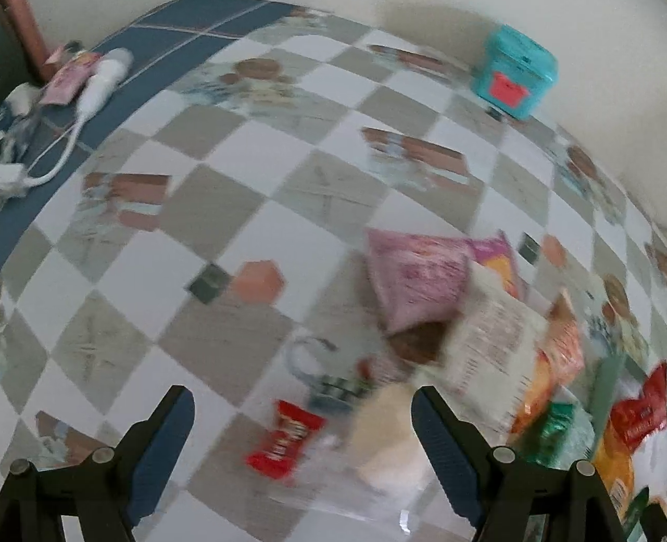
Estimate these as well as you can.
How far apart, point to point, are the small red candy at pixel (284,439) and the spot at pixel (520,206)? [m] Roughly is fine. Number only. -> 0.26
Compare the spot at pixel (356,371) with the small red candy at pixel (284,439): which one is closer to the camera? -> small red candy at pixel (284,439)
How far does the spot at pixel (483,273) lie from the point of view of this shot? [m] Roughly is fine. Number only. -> 0.16
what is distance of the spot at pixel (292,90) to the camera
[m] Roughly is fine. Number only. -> 0.27
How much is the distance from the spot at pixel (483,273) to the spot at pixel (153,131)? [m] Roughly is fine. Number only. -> 0.28
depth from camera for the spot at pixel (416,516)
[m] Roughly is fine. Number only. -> 0.15
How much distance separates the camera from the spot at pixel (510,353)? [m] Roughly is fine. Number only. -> 0.14
